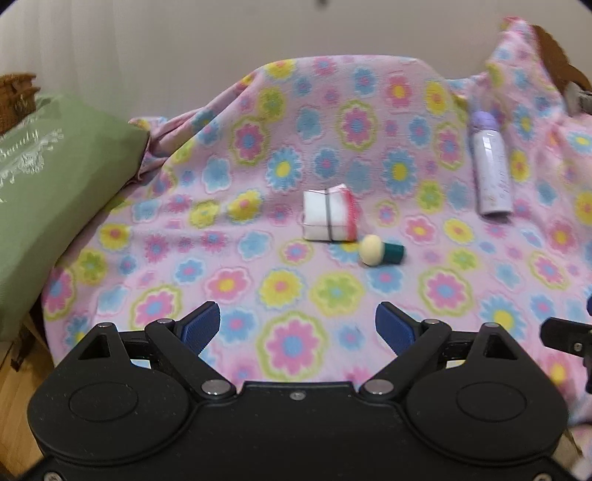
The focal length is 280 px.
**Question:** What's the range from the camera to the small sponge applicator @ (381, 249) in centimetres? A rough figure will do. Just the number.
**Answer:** 33

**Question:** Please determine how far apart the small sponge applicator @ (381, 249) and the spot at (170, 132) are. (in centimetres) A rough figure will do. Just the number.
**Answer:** 43

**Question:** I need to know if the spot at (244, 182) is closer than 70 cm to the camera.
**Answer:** Yep.

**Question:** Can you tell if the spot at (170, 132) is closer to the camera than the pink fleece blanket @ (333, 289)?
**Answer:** Nope.

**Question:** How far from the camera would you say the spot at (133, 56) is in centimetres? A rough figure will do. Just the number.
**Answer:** 39

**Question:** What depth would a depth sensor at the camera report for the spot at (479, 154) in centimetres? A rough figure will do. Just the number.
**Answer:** 39

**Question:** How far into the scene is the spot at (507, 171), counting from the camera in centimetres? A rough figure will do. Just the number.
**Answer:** 36

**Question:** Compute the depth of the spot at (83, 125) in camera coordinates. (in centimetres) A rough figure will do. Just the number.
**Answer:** 34

